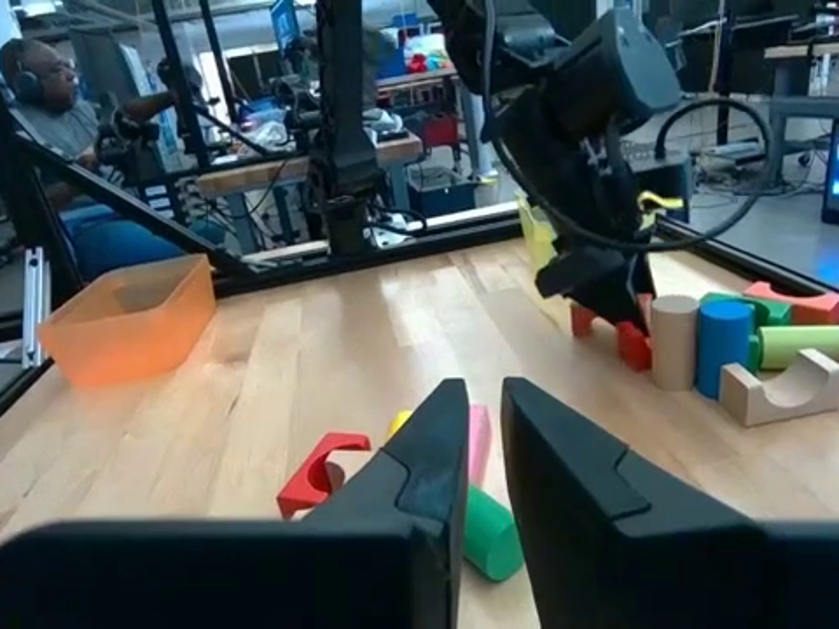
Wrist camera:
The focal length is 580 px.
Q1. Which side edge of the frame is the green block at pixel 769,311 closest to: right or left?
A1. right

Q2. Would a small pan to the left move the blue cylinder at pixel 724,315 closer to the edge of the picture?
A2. yes

